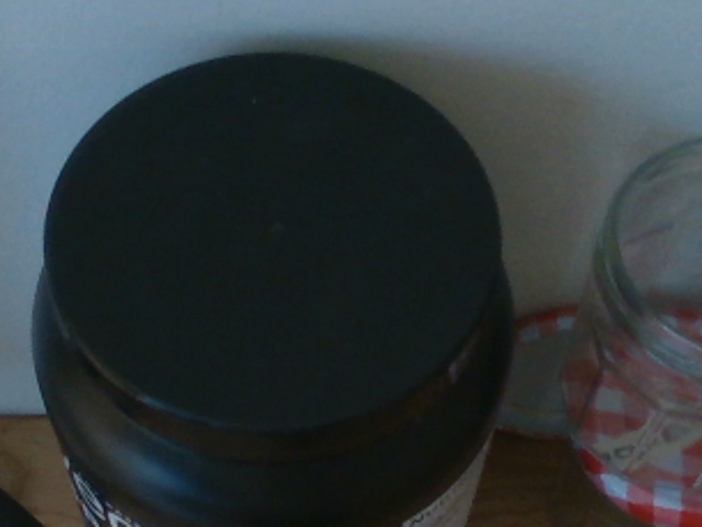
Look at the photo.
how far away is the surface at (284, 77) from the camera in this shot
Round it. Say it as you would aloud. Thirty-six centimetres
how far away is the surface at (314, 334) from the camera in this shot
Round it. Say it as you would aloud. Thirty-two centimetres
how far away is the surface at (153, 523) from the camera in this shot
Round it. Say it as you would aloud. Thirty-five centimetres
how far away is the surface at (189, 37) from the camera in this shot
Round it. Say it as you would aloud. Thirty-eight centimetres
how far away is the surface at (463, 332) from the camera in this shot
Round it. Say it as you would aloud. Thirty-two centimetres
how far away is the surface at (219, 493) from the camera in this shot
Round it. Say it as you would aloud. Thirty-three centimetres
How far are the surface at (35, 449) and the surface at (284, 77) from each other? Round it. Say it as you would aloud. Twenty-five centimetres
